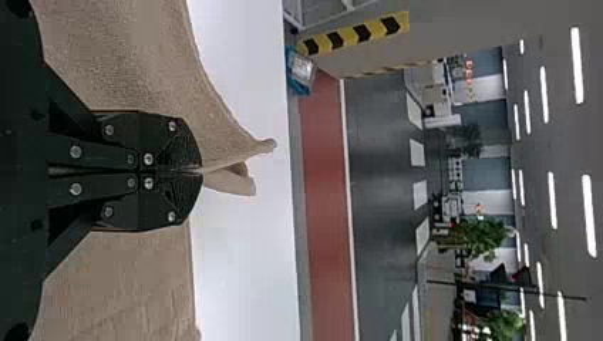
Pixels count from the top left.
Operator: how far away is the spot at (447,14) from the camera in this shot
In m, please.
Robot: About 1.831 meters.
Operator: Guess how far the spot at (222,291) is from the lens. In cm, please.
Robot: It's about 38.1 centimeters away.
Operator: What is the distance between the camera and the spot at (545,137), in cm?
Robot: I'd say 728.6 centimeters.
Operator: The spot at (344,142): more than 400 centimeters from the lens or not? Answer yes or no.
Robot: No
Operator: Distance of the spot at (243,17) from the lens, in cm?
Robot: Roughly 44.9 centimeters from the viewpoint.
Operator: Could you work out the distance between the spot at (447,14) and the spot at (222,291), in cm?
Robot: 203.8 centimeters
